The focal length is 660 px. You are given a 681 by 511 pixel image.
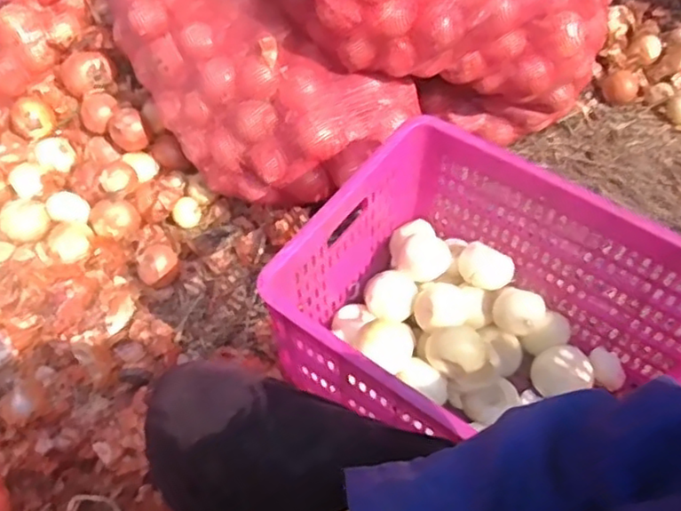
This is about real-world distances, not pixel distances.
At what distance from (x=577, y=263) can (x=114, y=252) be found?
2.441ft

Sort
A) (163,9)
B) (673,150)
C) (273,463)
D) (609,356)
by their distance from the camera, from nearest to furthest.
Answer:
(273,463) → (609,356) → (163,9) → (673,150)

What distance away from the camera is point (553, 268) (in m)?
0.961

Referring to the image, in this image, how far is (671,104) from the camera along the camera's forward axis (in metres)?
1.366

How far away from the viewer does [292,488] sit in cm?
48.4

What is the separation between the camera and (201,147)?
42.86 inches

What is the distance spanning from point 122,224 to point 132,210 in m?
0.038

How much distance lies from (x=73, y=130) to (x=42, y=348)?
1.339 ft

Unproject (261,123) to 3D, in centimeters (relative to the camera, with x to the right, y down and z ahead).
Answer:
(-12.2, -19.6, 103.0)

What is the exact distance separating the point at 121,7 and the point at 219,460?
88.7cm

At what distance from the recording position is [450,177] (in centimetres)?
95.2

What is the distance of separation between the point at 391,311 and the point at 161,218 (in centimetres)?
43.4

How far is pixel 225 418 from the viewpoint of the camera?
1.638ft

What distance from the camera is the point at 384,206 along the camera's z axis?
966mm

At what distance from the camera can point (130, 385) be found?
0.972 meters

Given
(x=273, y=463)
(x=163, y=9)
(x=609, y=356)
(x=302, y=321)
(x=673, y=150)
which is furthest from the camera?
(x=673, y=150)

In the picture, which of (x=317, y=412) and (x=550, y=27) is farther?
(x=550, y=27)

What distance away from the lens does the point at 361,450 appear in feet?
1.634

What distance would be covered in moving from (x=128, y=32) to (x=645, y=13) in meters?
1.030

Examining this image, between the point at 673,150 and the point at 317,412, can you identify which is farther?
the point at 673,150

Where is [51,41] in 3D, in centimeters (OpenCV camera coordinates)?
(-51.4, -37.3, 120.6)

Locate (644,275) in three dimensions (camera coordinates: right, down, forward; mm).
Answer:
(390, 29, 865)

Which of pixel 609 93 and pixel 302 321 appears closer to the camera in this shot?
pixel 302 321
